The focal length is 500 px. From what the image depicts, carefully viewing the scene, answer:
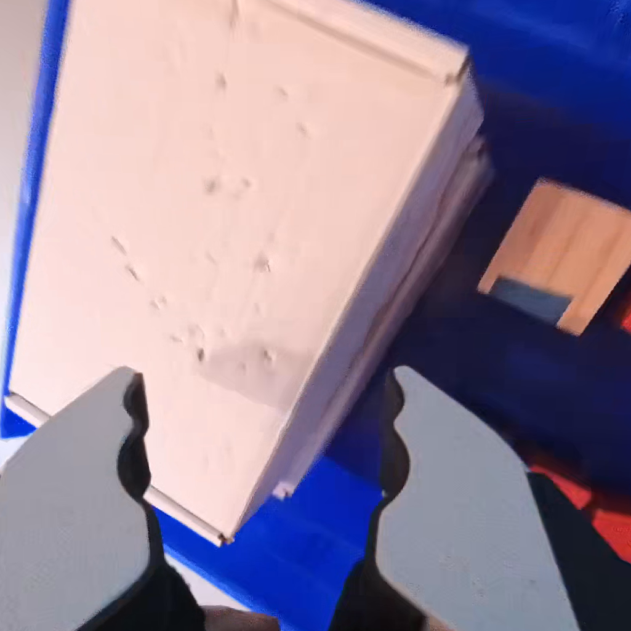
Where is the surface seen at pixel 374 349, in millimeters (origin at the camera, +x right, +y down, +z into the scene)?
(22, 15, 195)

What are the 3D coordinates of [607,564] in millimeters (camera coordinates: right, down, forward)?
(43, 37, 71)

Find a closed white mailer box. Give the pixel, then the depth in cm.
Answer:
(239, 200), 13.9 cm

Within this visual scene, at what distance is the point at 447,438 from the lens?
98 millimetres

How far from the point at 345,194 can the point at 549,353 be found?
0.135 meters

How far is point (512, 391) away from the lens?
0.226 m

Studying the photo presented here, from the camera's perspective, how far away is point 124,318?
0.157 m

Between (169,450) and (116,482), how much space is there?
8.3 centimetres

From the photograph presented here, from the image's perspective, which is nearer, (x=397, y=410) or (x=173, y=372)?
(x=397, y=410)

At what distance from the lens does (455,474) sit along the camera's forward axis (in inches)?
3.48

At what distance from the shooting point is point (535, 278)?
183 millimetres

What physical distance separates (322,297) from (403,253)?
0.111 feet

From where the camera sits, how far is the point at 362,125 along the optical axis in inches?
5.00

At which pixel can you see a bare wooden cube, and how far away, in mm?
(572,245), 179 mm

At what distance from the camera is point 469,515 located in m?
0.079

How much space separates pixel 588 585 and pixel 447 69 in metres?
0.102

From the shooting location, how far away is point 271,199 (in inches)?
5.38
